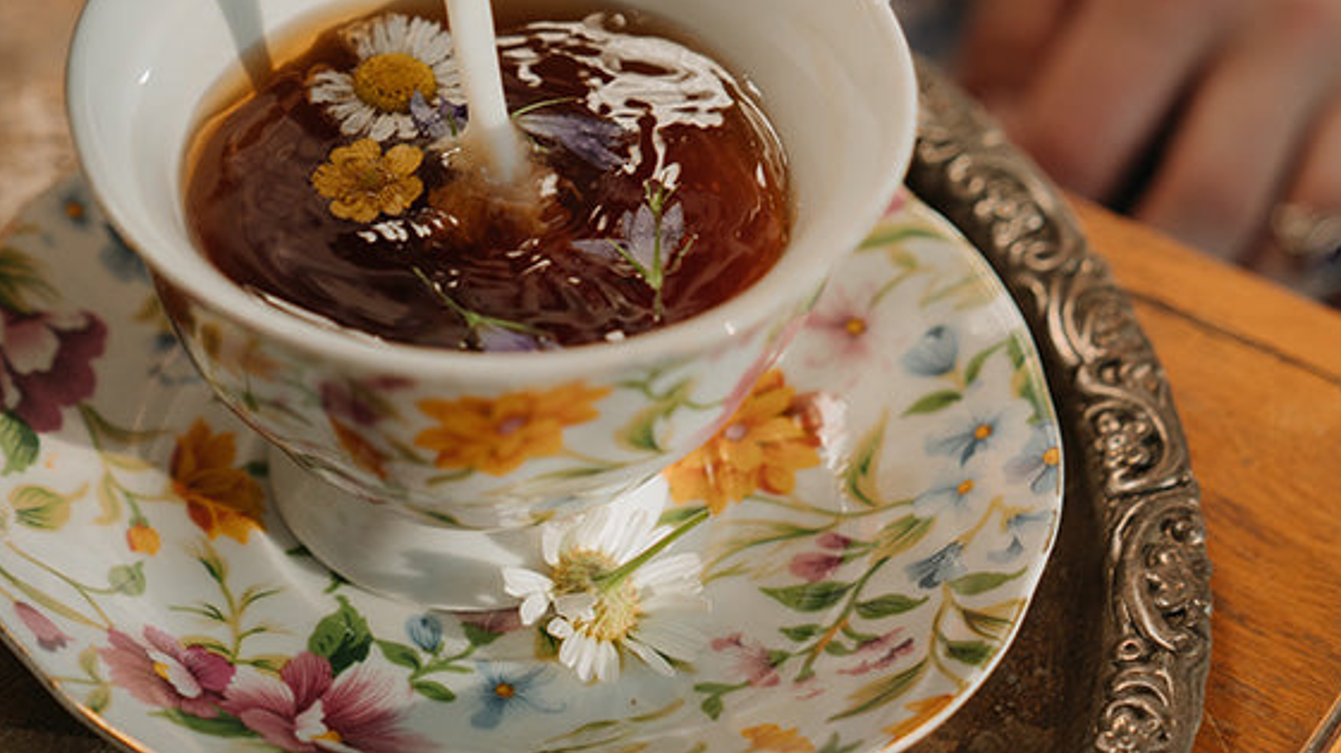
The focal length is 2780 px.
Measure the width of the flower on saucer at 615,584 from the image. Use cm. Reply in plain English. To grasp the flower on saucer at 615,584, the gripper must open about 2.3 centimeters.
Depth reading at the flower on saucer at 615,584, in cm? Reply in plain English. Relative to the camera, the flower on saucer at 615,584 sits at a depth of 32.4 centimeters.
